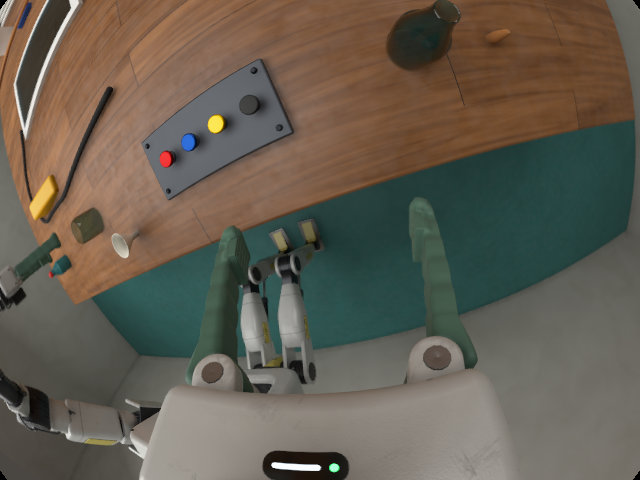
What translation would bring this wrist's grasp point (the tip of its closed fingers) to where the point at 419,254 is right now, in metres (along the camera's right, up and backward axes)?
(0.058, -0.017, 0.037)

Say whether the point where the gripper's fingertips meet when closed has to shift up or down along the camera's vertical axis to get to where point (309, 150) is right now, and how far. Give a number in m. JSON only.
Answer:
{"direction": "up", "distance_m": 0.194}

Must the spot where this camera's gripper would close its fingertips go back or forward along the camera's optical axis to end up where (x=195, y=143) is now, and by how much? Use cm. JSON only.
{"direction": "forward", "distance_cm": 30.3}

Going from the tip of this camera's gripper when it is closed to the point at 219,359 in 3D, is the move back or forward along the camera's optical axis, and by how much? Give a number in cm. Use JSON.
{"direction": "back", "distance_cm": 10.2}

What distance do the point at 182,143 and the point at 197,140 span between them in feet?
0.127

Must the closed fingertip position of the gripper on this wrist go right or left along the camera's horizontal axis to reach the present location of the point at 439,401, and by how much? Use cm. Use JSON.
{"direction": "right", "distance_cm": 2.4}

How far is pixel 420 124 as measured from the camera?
1.486ft

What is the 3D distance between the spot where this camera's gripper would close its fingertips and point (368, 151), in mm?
387

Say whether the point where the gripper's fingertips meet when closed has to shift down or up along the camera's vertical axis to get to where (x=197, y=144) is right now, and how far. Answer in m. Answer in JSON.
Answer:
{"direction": "up", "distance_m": 0.227}

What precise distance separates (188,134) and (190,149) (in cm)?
3.8

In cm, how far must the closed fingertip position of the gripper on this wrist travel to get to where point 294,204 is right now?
41.2

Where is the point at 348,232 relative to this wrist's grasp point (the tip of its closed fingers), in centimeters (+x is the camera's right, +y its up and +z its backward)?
(17.2, 3.8, -128.1)

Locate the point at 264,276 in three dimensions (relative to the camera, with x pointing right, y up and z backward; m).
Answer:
(-0.264, -0.173, -1.099)

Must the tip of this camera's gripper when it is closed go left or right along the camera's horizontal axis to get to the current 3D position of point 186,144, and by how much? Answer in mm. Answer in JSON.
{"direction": "left", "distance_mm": 326}

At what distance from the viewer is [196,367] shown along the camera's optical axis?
0.072 metres

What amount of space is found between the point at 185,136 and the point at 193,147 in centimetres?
3.7

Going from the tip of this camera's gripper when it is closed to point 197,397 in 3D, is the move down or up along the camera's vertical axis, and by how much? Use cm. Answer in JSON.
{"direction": "down", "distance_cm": 5.4}

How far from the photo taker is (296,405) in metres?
0.049

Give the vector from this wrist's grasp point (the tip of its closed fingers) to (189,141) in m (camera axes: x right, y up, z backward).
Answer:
(-0.316, 0.227, -0.299)

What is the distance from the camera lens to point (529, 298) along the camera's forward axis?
142.7 centimetres
